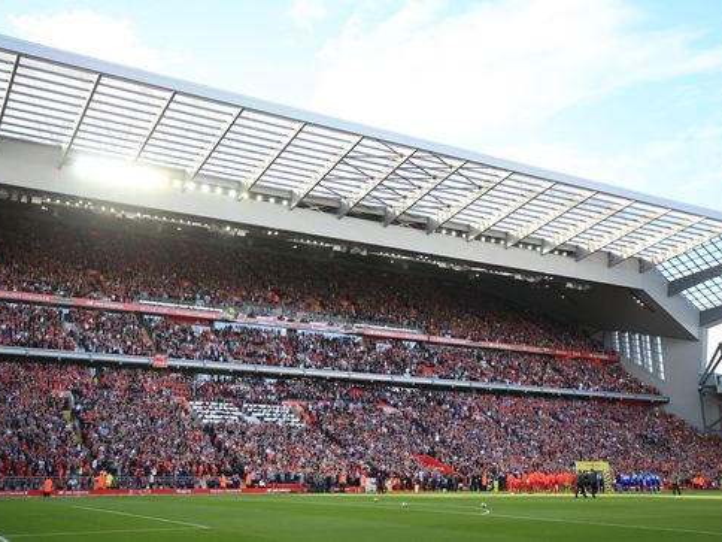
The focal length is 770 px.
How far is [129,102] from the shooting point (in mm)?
34741

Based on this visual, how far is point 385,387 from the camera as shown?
51.9m

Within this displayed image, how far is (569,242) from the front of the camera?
5447 cm

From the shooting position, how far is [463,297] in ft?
213

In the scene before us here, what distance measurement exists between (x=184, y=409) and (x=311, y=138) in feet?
51.8

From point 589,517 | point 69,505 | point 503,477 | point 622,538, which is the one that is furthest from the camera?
point 503,477

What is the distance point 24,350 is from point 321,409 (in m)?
17.0

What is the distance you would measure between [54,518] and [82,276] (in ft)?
99.8

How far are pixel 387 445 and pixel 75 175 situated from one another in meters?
22.7

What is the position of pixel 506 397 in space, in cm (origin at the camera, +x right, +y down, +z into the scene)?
(1061, 926, 5644)

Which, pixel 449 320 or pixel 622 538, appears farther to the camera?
pixel 449 320

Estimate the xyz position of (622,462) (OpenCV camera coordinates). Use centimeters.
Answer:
(1763, 1287, 5225)

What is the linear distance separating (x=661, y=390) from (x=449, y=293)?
19324 mm

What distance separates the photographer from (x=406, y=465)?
4313cm

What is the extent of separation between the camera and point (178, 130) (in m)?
37.5

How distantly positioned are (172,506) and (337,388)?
26339mm

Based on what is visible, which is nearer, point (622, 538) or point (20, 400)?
point (622, 538)

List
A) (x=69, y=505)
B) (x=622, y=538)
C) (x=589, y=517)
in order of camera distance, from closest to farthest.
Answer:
(x=622, y=538) < (x=589, y=517) < (x=69, y=505)

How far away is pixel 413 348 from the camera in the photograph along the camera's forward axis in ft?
183

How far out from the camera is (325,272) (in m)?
59.2

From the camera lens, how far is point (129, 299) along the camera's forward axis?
4701 centimetres

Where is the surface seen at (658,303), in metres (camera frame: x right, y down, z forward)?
(22.94, 2.53, 59.87)

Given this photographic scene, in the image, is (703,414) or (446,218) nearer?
(446,218)
